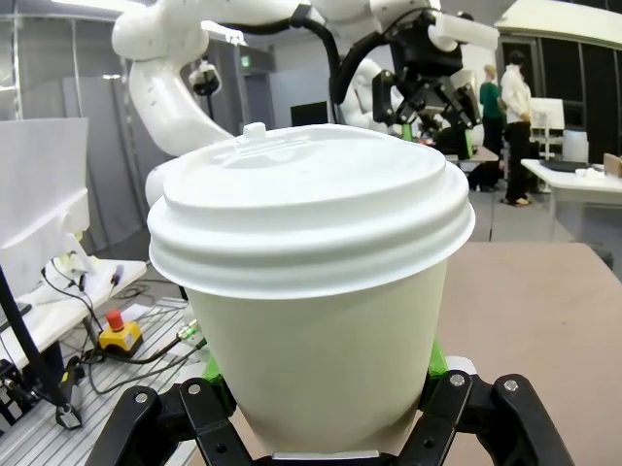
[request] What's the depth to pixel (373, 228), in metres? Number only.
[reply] 0.06
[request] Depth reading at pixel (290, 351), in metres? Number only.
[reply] 0.07
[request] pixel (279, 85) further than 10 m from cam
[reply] no
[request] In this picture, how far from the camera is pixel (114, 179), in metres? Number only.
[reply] 3.31
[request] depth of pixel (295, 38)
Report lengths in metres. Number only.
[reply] 5.43
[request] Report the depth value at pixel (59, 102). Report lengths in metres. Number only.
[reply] 2.64
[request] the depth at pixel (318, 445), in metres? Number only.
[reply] 0.09
